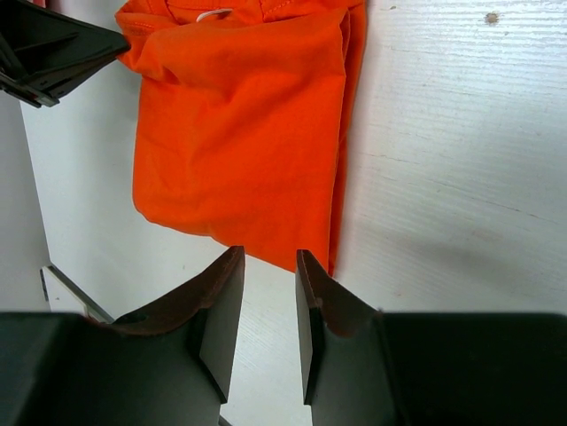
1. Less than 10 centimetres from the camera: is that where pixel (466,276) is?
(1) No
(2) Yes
(1)
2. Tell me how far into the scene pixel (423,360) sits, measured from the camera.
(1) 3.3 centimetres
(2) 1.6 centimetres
(1)
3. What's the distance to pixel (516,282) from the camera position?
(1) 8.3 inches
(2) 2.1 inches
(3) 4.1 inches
(1)
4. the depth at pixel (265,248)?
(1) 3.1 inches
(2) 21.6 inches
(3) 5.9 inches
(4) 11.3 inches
(4)
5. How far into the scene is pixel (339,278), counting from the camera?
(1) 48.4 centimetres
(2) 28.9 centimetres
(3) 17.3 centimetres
(2)
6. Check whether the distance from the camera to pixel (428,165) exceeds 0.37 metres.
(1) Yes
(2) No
(2)
